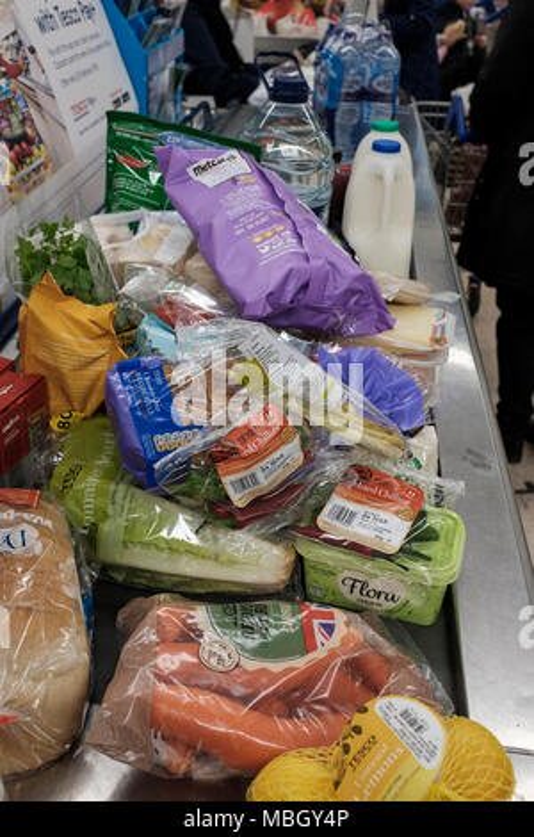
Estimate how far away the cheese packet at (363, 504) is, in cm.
84.1
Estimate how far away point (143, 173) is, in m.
1.339
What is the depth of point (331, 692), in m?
0.713
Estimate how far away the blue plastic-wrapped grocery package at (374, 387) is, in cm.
98.0
